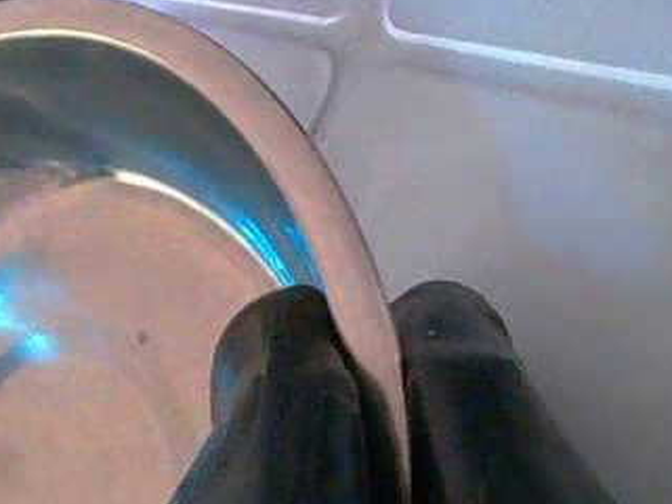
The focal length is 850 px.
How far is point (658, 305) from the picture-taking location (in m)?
0.105

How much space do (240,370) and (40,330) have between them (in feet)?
0.280

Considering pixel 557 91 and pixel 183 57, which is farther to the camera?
pixel 557 91

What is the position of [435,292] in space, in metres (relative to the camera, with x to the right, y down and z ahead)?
(0.010, 0.004, 0.083)

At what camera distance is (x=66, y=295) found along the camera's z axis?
0.145 m

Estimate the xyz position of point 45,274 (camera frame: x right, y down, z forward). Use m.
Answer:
(-0.052, 0.004, 0.147)

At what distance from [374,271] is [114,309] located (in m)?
0.070

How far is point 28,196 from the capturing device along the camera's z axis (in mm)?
149

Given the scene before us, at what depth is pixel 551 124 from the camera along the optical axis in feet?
0.419

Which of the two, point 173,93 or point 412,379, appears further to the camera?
point 173,93

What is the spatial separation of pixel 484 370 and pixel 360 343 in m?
0.012

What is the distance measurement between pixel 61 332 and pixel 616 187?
0.304 ft

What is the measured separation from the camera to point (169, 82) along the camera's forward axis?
0.102 metres

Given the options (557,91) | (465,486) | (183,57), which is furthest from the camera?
(557,91)

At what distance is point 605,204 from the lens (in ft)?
0.380

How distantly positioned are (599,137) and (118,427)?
0.084 m

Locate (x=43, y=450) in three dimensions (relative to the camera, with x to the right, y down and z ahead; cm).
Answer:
(-4.9, 3.3, 13.8)

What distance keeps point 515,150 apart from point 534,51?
0.055ft

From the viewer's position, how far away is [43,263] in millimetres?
148

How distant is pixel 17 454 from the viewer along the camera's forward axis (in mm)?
141

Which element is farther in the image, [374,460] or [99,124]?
[99,124]

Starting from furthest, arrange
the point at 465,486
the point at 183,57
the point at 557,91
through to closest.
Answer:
the point at 557,91, the point at 183,57, the point at 465,486

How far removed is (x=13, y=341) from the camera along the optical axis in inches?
5.94
